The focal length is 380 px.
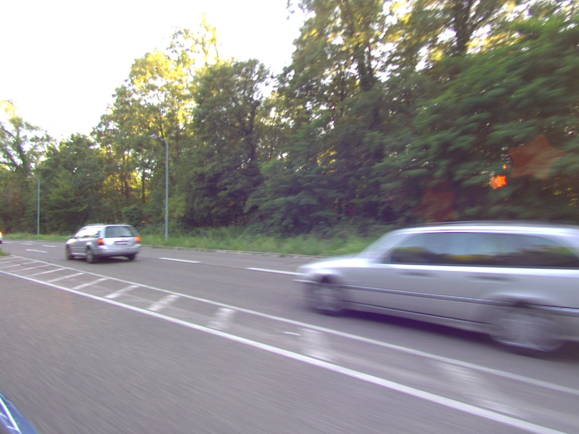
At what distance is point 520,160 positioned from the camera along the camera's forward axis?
52.5ft

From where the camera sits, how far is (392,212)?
21526 mm

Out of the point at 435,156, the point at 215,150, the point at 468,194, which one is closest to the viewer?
the point at 435,156

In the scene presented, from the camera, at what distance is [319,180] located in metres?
23.2

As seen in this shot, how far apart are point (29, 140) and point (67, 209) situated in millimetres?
19374

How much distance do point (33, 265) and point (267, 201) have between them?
1369 cm

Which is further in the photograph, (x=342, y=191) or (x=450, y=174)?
(x=342, y=191)

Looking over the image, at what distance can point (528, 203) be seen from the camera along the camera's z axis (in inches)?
604

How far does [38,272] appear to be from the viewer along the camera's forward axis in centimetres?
1201

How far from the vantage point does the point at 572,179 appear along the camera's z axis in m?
17.5

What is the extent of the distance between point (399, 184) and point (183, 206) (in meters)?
19.9

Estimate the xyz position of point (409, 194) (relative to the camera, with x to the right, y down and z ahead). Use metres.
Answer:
(6.19, -1.11, 19.07)

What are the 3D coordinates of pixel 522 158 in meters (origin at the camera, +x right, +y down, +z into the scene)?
(11.14, -2.72, 17.66)

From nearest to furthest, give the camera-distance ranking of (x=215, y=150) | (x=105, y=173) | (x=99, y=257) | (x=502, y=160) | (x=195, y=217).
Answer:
(x=99, y=257), (x=502, y=160), (x=195, y=217), (x=215, y=150), (x=105, y=173)

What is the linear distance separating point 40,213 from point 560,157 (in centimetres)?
5355

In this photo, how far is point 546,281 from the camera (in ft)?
12.2

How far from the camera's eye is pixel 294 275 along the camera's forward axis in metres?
10.3

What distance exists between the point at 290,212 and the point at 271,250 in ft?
22.9

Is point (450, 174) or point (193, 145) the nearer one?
point (450, 174)

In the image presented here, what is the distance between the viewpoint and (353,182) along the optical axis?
22368mm

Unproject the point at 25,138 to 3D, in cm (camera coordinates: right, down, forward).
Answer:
(-4004, -1163, 5817)

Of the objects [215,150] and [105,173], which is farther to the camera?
[105,173]

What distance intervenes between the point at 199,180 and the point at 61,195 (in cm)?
2438
